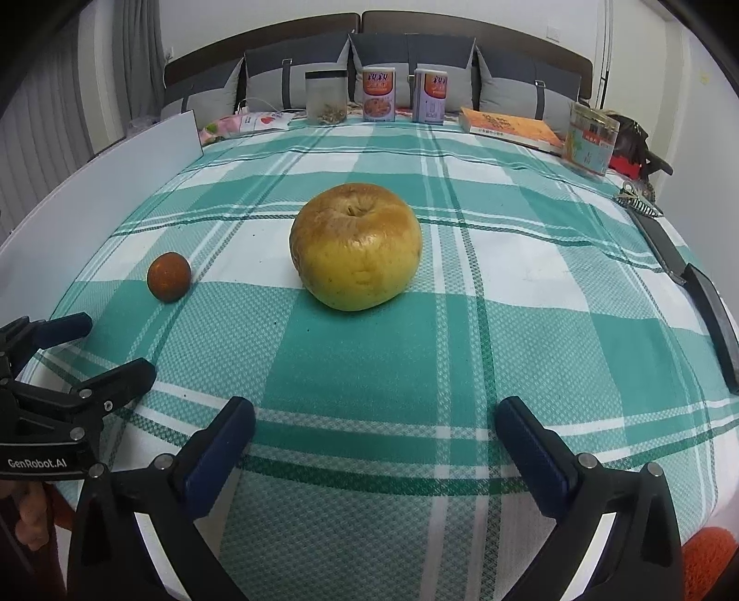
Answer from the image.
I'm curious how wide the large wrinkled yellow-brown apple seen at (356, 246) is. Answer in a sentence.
The width of the large wrinkled yellow-brown apple seen at (356, 246) is 5.9 cm.
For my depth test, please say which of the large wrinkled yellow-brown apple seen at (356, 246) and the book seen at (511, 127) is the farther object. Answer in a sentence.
From the camera's viewpoint, the farther of the large wrinkled yellow-brown apple seen at (356, 246) and the book seen at (511, 127) is the book.
